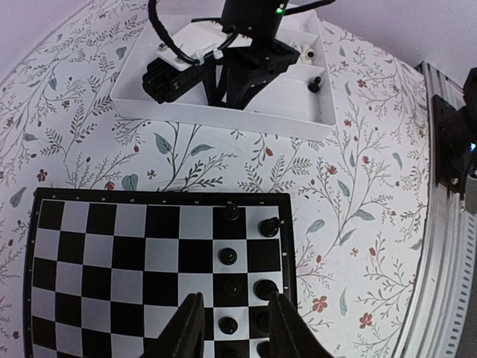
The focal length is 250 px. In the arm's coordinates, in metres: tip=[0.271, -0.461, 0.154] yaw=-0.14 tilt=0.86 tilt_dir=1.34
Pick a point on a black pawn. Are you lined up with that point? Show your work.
Black pawn: at (227, 324)
Going straight down, the gripper lands at: (221, 291)
Gap right in the image ≈ 0.005 m
Gap up in the image ≈ -0.031 m
Image right, in the arm's axes = (cos(yaw), sin(yaw)) = (cos(-0.14), sin(-0.14)) = (0.990, -0.140)
Image up, in the arm's axes = (-sin(yaw), cos(yaw)) = (0.140, 0.990)
Move = gap right × image right + gap up × image up = 0.005 × (0.990, -0.140) + (-0.031) × (0.140, 0.990) = (0.001, -0.031) m
Goal = tip + move = (0.271, -0.461) + (0.001, -0.031) = (0.272, -0.492) m
Length of the move = √(0.001² + (-0.031)²) = 0.031 m
Lined up (within 0.02 m)? 0.031 ≥ 0.02, so no
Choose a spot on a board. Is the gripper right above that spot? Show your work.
Board: at (116, 259)
Going straight down, the gripper lands at: (221, 291)
Gap right in the image ≈ -0.099 m
Gap up in the image ≈ 0.022 m
Image right, in the arm's axes = (cos(yaw), sin(yaw)) = (cos(-0.14), sin(-0.14)) = (0.990, -0.140)
Image up, in the arm's axes = (-sin(yaw), cos(yaw)) = (0.140, 0.990)
Move = gap right × image right + gap up × image up = -0.099 × (0.990, -0.140) + 0.022 × (0.140, 0.990) = (-0.095, 0.036) m
Goal = tip + move = (0.271, -0.461) + (-0.095, 0.036) = (0.176, -0.425) m
Length of the move = √((-0.095)² + 0.036²) = 0.102 m
Lined up (within 0.02 m)? 0.102 ≥ 0.02, so no
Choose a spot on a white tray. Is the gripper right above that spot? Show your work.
White tray: at (285, 110)
Going straight down, the gripper lands at: (221, 291)
Gap right in the image ≈ 0.077 m
Gap up in the image ≈ 0.213 m
Image right, in the arm's axes = (cos(yaw), sin(yaw)) = (cos(-0.14), sin(-0.14)) = (0.990, -0.140)
Image up, in the arm's axes = (-sin(yaw), cos(yaw)) = (0.140, 0.990)
Move = gap right × image right + gap up × image up = 0.077 × (0.990, -0.140) + 0.213 × (0.140, 0.990) = (0.106, 0.200) m
Goal = tip + move = (0.271, -0.461) + (0.106, 0.200) = (0.377, -0.261) m
Length of the move = √(0.106² + 0.200²) = 0.226 m
Lined up (within 0.02 m)? 0.226 ≥ 0.02, so no
